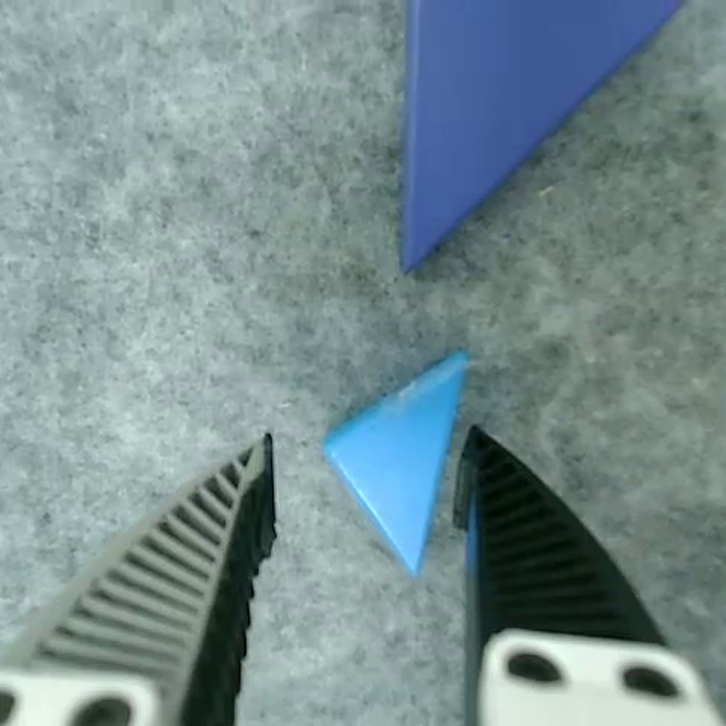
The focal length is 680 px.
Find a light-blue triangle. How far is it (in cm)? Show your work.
Pixel: (398, 454)
Edge pixels: (328, 436), (443, 464)
Apparent size = √((443 - 328)² + (464 - 436)²) = 118 px
True size ≈ 2.4 cm
Distance = focal length × true size / apparent size = 680 × 2.4 / 118 = 13.8 cm
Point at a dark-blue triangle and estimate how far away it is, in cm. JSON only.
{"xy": [507, 93], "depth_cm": 12.2}
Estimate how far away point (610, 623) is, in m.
0.08
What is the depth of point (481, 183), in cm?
12.6
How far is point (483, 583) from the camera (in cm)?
9.2
